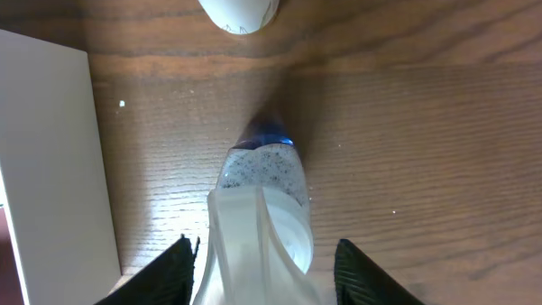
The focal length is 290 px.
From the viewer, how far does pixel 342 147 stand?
0.233 meters

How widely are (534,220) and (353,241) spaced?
0.149 meters

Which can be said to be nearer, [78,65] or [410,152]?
[78,65]

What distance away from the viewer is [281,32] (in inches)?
8.52

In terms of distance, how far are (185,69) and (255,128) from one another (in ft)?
0.227

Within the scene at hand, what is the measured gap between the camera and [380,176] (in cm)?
23.7

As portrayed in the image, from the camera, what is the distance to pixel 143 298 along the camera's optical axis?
0.061 metres

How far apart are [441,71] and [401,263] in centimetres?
15.9

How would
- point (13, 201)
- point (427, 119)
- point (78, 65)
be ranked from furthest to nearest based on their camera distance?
point (427, 119) → point (78, 65) → point (13, 201)

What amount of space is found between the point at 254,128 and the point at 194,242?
0.109 metres

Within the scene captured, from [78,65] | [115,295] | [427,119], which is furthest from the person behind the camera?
[427,119]

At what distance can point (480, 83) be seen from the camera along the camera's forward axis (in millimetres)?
225

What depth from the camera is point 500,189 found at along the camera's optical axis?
0.789ft

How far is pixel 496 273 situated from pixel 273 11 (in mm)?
283

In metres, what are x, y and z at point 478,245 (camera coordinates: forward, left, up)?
(0.249, -0.175, -0.079)

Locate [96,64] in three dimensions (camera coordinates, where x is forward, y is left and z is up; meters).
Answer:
(0.218, 0.133, 0.067)

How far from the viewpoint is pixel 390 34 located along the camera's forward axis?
218 mm

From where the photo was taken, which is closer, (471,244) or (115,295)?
(115,295)

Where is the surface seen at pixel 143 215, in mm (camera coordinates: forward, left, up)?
(240, 106, -52)

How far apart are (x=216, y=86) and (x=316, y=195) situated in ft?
0.383

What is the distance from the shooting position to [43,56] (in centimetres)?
17.2

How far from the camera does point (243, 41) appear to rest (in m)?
0.217
